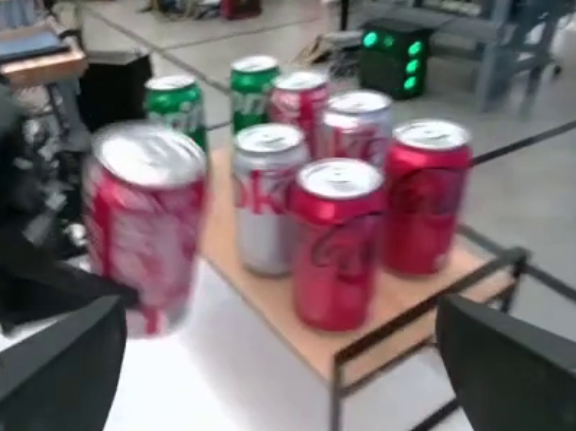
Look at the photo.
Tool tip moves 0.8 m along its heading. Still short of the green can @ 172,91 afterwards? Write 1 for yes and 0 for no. 0
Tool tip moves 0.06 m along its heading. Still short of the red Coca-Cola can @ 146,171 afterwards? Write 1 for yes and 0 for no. 1
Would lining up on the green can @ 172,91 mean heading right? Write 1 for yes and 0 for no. 0
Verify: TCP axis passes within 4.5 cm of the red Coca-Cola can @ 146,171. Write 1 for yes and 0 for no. 0
